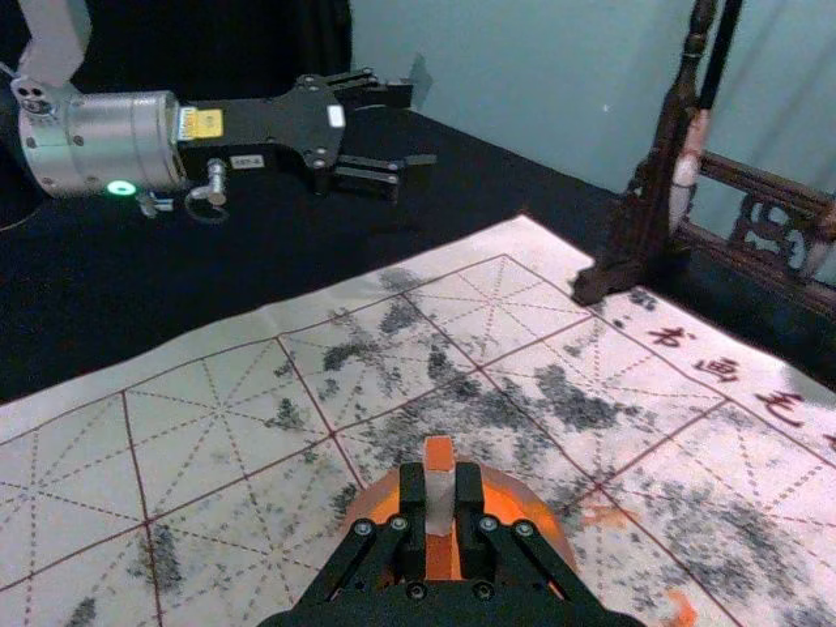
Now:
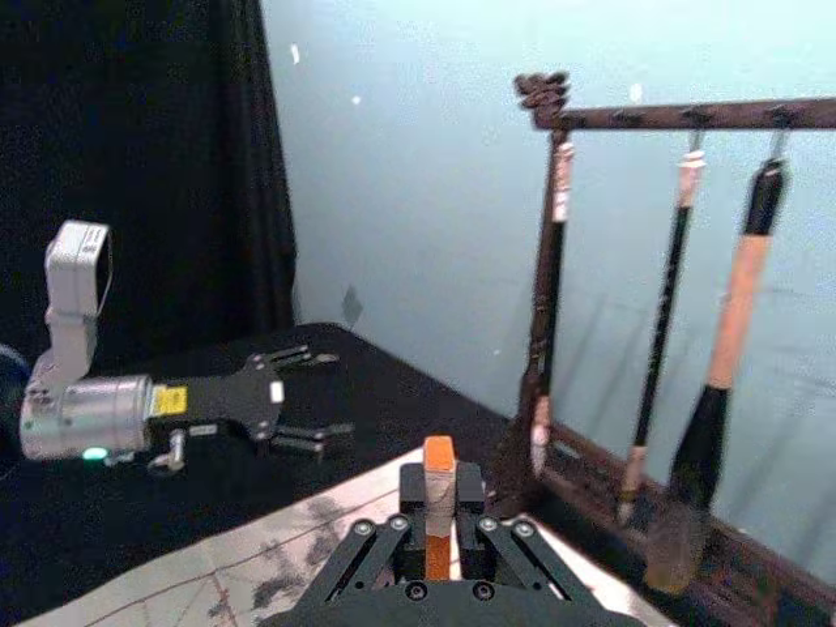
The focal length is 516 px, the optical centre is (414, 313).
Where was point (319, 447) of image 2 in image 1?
[394, 179]
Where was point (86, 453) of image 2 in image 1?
[111, 186]
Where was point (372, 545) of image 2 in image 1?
on the gripper
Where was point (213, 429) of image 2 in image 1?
[259, 161]
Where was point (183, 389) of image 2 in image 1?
[217, 112]
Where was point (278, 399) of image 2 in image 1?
[339, 124]
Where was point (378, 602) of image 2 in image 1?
on the gripper
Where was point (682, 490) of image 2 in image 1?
out of view
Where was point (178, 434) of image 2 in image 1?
[216, 164]
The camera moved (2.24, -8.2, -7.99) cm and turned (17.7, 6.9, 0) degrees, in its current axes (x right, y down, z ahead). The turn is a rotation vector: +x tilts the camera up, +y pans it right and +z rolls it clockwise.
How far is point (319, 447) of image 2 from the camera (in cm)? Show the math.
Same point in image 1: (394, 179)
Lens distortion: small
Corrected for the turn = (394, 179) rotated by (-17.7, -6.9, 0) degrees = (332, 341)
Parallax in y = 341 - 447 = -106 px
Pixels from centre = 341 - 313 = 28 px
Depth = (focal length * move down - pixels from centre * move ahead) / parallax = (516 * (-8.2) - 28 * (-7.99)) / (-106) = (-4231.2 - (-223.72)) / (-106) = -4007.48 / (-106) = 37.8 cm
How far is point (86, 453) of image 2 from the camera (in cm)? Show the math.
Same point in image 1: (111, 186)
Lens distortion: small
Corrected for the turn = (111, 186) rotated by (-17.7, -6.9, 0) degrees = (31, 344)
Parallax in y = 344 - 453 = -109 px
Pixels from centre = 344 - 313 = 31 px
Depth = (focal length * move down - pixels from centre * move ahead) / parallax = (516 * (-8.2) - 31 * (-7.99)) / (-109) = (-4231.2 - (-247.69)) / (-109) = -3983.51 / (-109) = 36.5 cm
